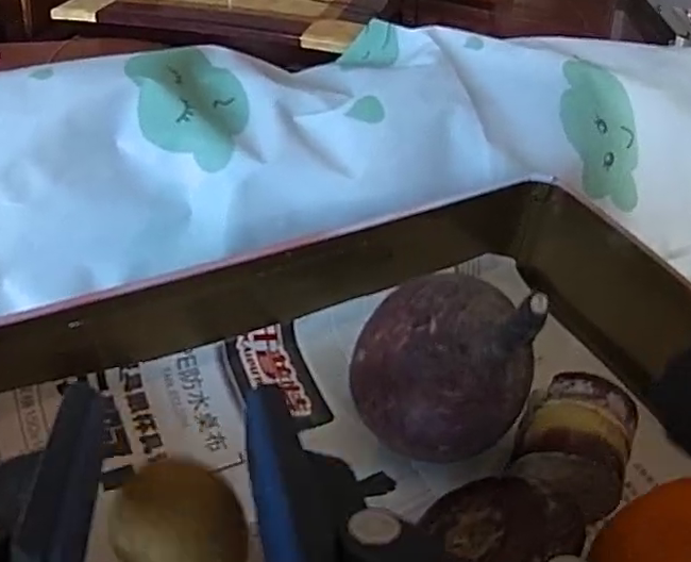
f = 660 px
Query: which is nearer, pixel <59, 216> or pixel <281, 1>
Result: pixel <59, 216>
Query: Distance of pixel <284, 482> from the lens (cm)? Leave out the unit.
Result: 9
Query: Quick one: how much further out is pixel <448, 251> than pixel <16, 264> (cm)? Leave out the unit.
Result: 4
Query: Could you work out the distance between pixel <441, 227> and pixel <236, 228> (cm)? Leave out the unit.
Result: 7
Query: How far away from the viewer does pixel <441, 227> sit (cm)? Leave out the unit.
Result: 21
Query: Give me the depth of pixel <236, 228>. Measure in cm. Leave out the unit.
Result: 21
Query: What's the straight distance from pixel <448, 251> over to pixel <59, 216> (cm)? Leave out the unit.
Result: 13
